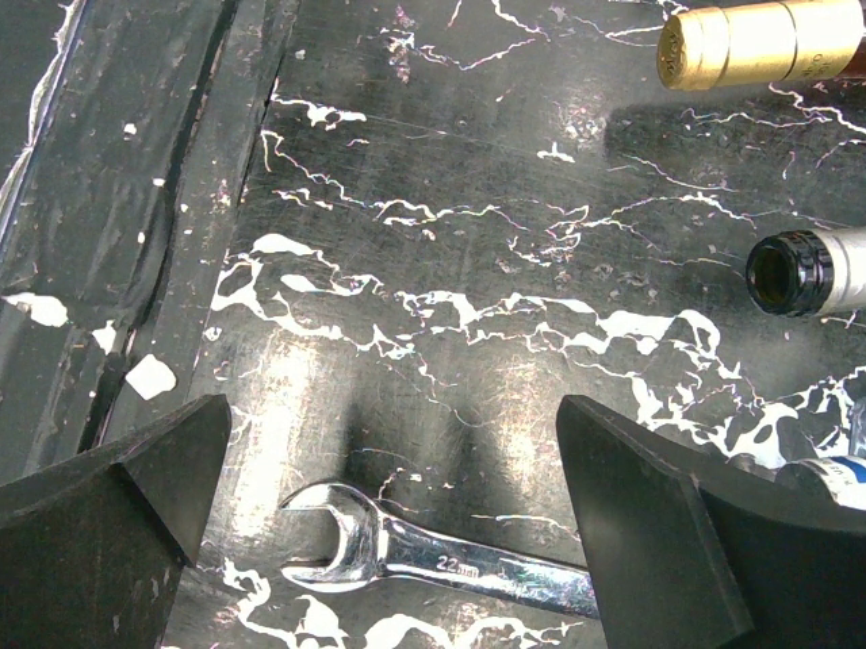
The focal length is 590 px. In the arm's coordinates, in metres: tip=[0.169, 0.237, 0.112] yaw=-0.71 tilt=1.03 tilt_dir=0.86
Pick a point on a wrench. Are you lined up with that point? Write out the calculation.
Wrench: pixel (387, 548)
Where the gripper would land if lowered straight down: (393, 412)
Gap right in the image ≈ -0.003 m
Gap up in the image ≈ -0.054 m
Image right, in the arm's axes = (cos(yaw), sin(yaw)) = (cos(-0.71), sin(-0.71)) = (0.758, -0.652)
Image up, in the arm's axes = (-sin(yaw), cos(yaw)) = (0.652, 0.758)
Move = gap right × image right + gap up × image up = -0.003 × (0.758, -0.652) + (-0.054) × (0.652, 0.758) = (-0.037, -0.039) m
Goal = tip + move = (0.169, 0.237) + (-0.037, -0.039) = (0.132, 0.198) m
Distance to move = √((-0.037)² + (-0.039)²) = 0.054 m
Lined up (within 0.02 m)? 0.054 ≥ 0.02, so no
